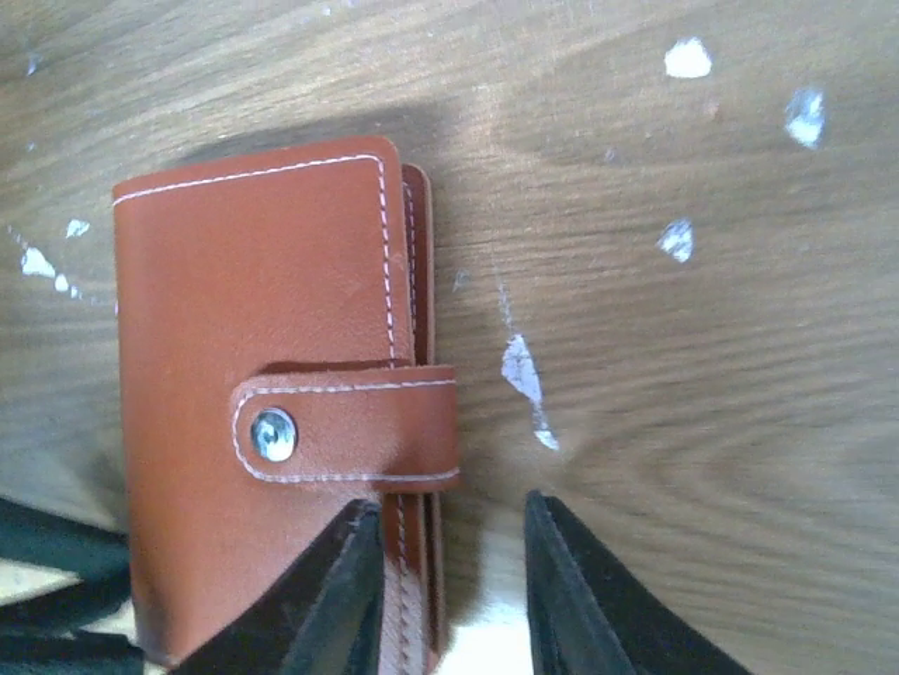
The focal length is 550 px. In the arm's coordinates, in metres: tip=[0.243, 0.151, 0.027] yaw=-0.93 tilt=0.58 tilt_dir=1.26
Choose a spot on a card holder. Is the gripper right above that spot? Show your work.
Card holder: at (285, 393)
Where the gripper would land: (482, 504)
Error right in the image ≈ -0.030 m
Error up in the image ≈ 0.024 m
Image right, in the arm's axes = (cos(yaw), sin(yaw)) = (cos(-0.93), sin(-0.93)) = (0.598, -0.802)
Image up, in the arm's axes = (-sin(yaw), cos(yaw)) = (0.802, 0.598)
Move = error right × image right + error up × image up = -0.030 × (0.598, -0.802) + 0.024 × (0.802, 0.598) = (0.001, 0.038) m
Goal = tip + move = (0.243, 0.151) + (0.001, 0.038) = (0.244, 0.189) m
Length of the move = √(0.001² + 0.038²) = 0.038 m
Lined up (within 0.02 m)? 0.038 ≥ 0.02, so no
